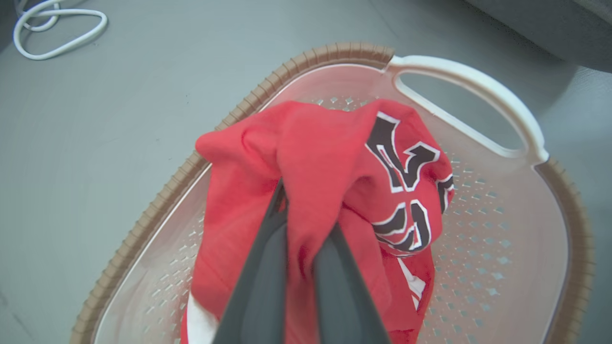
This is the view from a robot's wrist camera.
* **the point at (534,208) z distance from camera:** 5.9 inches
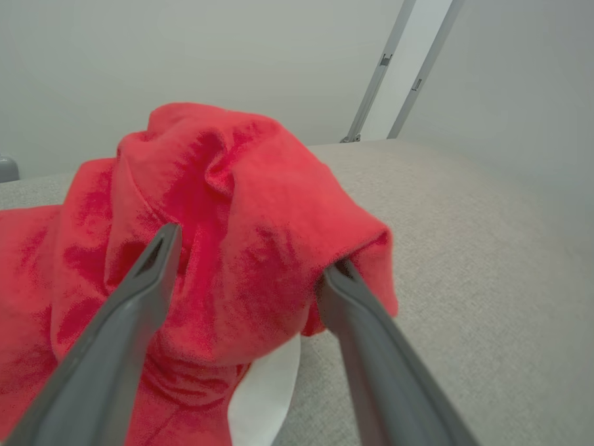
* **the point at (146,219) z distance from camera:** 4.1 inches
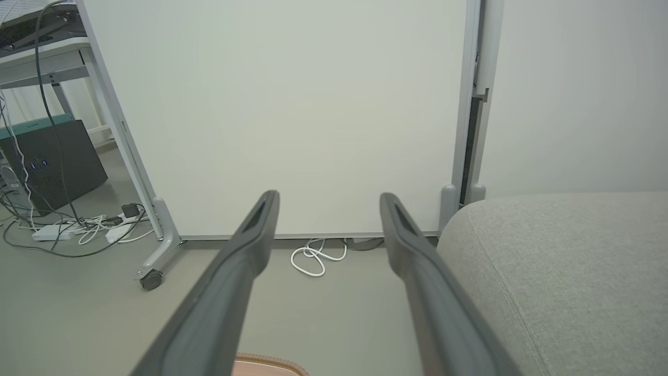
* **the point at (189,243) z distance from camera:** 40.5 inches
